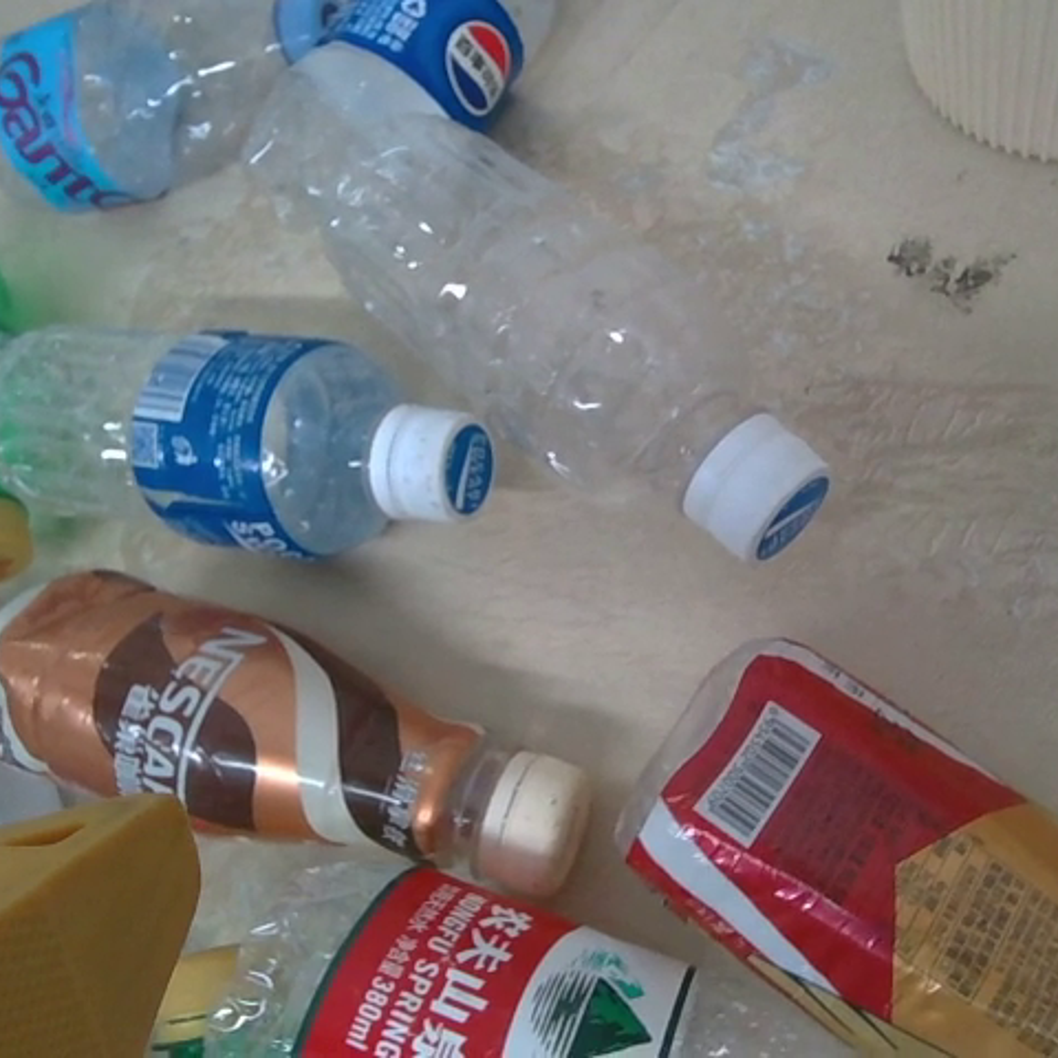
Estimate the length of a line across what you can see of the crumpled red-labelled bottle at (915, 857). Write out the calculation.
True size ≈ 5.4 cm
Edges: (807, 1012), (978, 768)
Size in the image = sqrt((978 - 807)^2 + (1012 - 768)^2) = 298 px
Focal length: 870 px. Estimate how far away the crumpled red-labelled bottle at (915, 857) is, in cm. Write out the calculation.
Depth = focal length * true size / size in the image = 870 * 5.4 / 298 = 15.8 cm
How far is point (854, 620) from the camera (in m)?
0.22
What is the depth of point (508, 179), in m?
0.23
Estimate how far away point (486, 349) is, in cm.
21.2
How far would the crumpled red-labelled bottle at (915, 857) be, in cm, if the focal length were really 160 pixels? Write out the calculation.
Depth = focal length * true size / size in the image = 160 * 5.4 / 298 = 2.9 cm
